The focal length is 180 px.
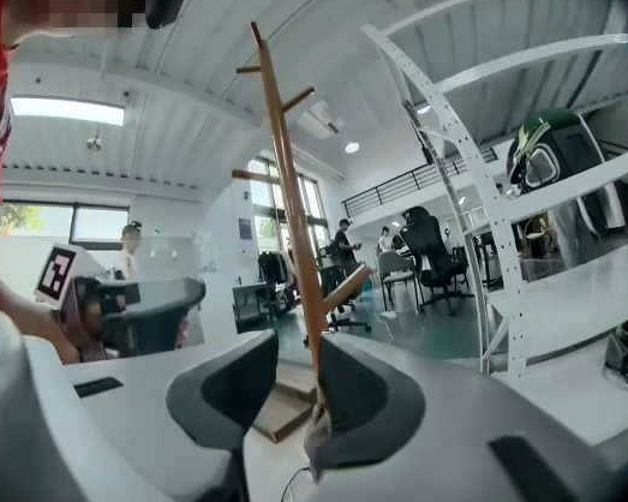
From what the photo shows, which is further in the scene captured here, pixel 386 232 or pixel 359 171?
pixel 359 171

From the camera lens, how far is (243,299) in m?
3.092

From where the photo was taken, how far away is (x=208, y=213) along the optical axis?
9.604 feet

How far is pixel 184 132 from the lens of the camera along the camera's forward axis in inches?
62.88

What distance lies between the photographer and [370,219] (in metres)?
6.759

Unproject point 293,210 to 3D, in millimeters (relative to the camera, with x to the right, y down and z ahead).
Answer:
(-31, -62, 272)

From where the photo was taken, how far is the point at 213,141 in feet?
6.231

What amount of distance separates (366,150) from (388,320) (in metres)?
6.214

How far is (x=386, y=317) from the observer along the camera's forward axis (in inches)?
85.14

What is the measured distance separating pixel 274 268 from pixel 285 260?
0.375 meters

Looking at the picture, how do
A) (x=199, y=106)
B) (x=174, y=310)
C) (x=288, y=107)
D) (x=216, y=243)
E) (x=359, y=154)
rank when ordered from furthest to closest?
(x=359, y=154) → (x=216, y=243) → (x=199, y=106) → (x=288, y=107) → (x=174, y=310)

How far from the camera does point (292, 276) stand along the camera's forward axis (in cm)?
427.5

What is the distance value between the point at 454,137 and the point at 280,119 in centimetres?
47.5

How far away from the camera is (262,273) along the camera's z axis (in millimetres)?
3655

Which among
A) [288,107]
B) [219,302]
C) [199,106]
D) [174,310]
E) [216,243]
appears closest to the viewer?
[174,310]

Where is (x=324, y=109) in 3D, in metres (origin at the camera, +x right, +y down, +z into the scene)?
(0.338, -3.665, 3.947)

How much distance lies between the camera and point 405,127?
5.063m

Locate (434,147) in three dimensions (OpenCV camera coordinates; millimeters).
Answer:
(707, -585, 856)

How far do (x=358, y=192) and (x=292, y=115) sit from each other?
5579mm

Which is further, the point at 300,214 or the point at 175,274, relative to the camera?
the point at 175,274

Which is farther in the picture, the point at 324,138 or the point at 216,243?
the point at 324,138

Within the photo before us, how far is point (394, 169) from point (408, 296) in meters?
4.882

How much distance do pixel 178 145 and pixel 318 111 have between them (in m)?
3.710
